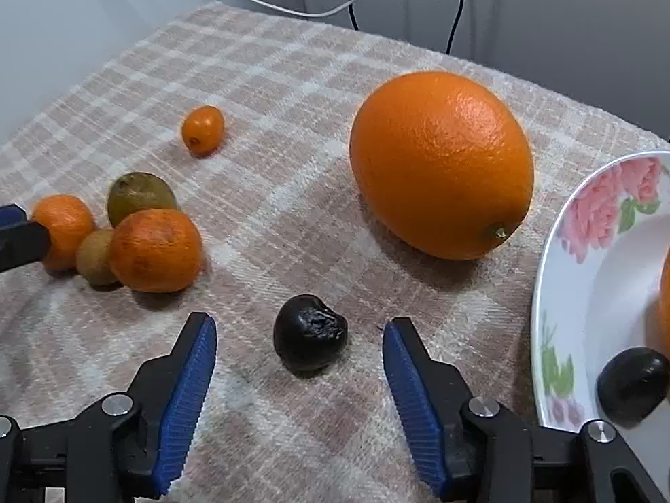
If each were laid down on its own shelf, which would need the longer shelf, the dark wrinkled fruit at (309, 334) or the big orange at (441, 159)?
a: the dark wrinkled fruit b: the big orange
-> b
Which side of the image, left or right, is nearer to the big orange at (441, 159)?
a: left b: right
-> b
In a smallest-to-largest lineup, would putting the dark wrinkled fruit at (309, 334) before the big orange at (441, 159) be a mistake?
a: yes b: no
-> b
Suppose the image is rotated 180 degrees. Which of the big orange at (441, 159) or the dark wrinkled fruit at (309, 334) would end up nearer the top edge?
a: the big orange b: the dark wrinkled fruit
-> b
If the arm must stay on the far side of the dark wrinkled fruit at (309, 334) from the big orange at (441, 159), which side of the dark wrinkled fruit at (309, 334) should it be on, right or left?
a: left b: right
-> a
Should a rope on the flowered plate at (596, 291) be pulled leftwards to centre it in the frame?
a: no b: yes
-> b
